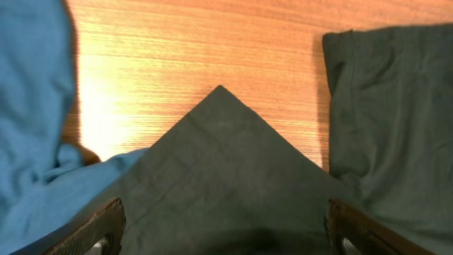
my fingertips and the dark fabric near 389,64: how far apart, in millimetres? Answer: Estimated at 346 millimetres.
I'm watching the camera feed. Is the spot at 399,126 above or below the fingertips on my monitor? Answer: In the picture, the spot at 399,126 is above the fingertips.
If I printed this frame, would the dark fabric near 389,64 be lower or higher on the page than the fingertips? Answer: The dark fabric near 389,64 is higher in the frame.
